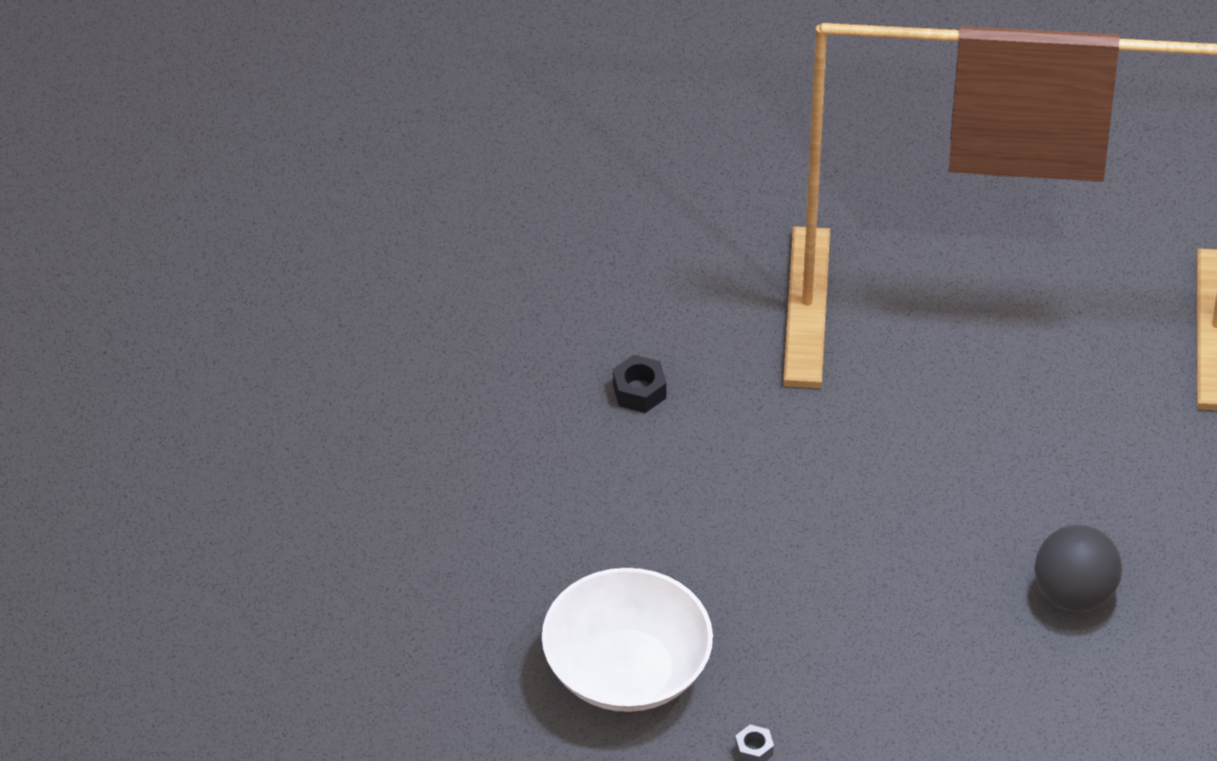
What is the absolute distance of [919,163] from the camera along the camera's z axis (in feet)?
14.330

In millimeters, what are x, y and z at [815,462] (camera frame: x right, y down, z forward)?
(162, 64, 4171)

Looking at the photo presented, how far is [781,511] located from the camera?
13.584 ft

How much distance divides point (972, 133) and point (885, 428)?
261 mm

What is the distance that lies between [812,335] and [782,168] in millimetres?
188

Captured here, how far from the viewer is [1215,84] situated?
442.4cm

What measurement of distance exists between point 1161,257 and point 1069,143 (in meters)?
0.260

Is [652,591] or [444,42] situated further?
[444,42]

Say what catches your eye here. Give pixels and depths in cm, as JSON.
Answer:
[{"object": "bowl", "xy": [627, 638], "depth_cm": 405.8}, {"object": "nut", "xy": [639, 372], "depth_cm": 421.5}]

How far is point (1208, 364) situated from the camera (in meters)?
4.219

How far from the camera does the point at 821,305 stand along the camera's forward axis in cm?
425.6

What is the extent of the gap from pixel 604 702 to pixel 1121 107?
0.766 meters

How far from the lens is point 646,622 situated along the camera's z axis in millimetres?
4061

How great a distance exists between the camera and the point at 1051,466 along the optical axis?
13.679 feet

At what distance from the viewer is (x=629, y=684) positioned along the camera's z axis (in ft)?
13.224

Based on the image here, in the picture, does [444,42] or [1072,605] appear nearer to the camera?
[1072,605]

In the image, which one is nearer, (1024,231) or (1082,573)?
(1082,573)

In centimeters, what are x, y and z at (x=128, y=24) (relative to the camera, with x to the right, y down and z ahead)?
(-40.2, -29.8, 446.1)
